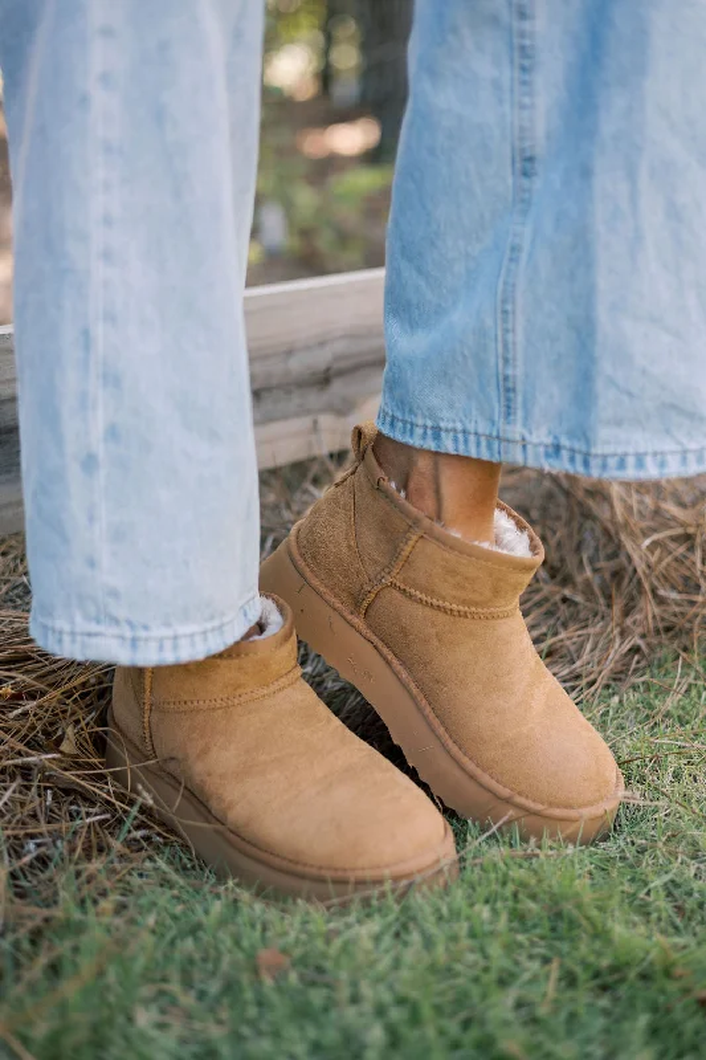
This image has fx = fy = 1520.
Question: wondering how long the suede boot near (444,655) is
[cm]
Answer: 25.4

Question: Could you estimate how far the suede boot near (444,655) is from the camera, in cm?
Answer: 89.5

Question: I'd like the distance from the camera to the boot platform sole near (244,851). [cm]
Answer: 82.0

